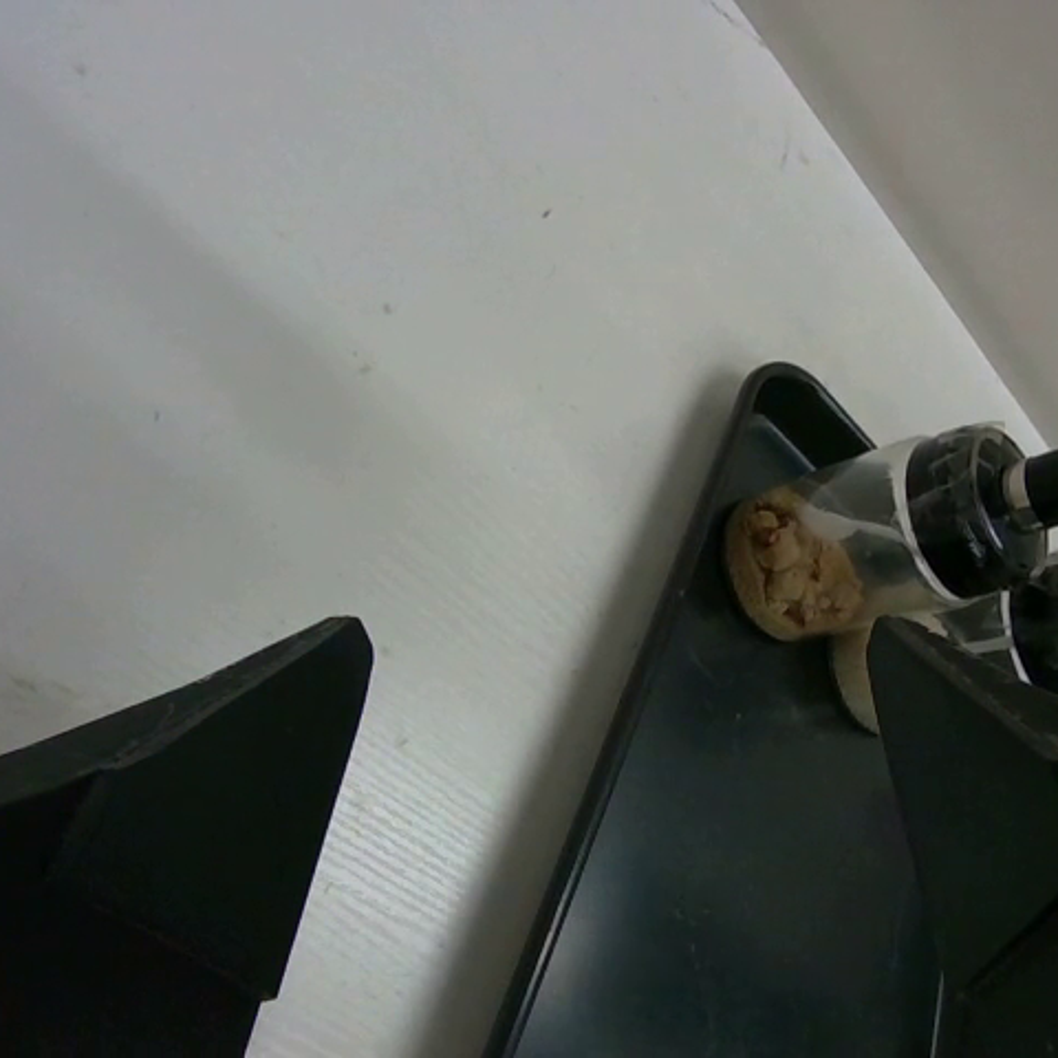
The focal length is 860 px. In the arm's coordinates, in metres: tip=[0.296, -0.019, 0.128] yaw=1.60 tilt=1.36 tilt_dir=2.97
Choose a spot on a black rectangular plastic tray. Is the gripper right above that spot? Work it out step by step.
Black rectangular plastic tray: pixel (730, 913)
Spot straight below the gripper: (332, 728)
Error right in the image ≈ 0.152 m
Error up in the image ≈ -0.045 m
Image right, in the arm's axes = (cos(yaw), sin(yaw)) = (cos(1.60), sin(1.60)) = (-0.029, 1.000)
Image up, in the arm's axes = (-sin(yaw), cos(yaw)) = (-1.000, -0.029)
Move = error right · image right + error up · image up = 0.152 · (-0.029, 1.000) + (-0.045) · (-1.000, -0.029) = (0.041, 0.153) m
New position = tip + move = (0.296, -0.019) + (0.041, 0.153) = (0.337, 0.134) m
Length of the move = √(0.041² + 0.153²) = 0.158 m
Lined up (within 0.02 m)? 0.158 ≥ 0.02, so no
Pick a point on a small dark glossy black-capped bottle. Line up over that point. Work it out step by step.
Small dark glossy black-capped bottle: pixel (926, 523)
Spot straight below the gripper: (332, 728)
Error right in the image ≈ 0.146 m
Error up in the image ≈ 0.072 m
Image right, in the arm's axes = (cos(yaw), sin(yaw)) = (cos(1.60), sin(1.60)) = (-0.029, 1.000)
Image up, in the arm's axes = (-sin(yaw), cos(yaw)) = (-1.000, -0.029)
Move = error right · image right + error up · image up = 0.146 · (-0.029, 1.000) + 0.072 · (-1.000, -0.029) = (-0.076, 0.144) m
New position = tip + move = (0.296, -0.019) + (-0.076, 0.144) = (0.220, 0.125) m
Length of the move = √((-0.076)² + 0.144²) = 0.163 m
Lined up to begin with (within 0.02 m)? 0.163 ≥ 0.02, so no
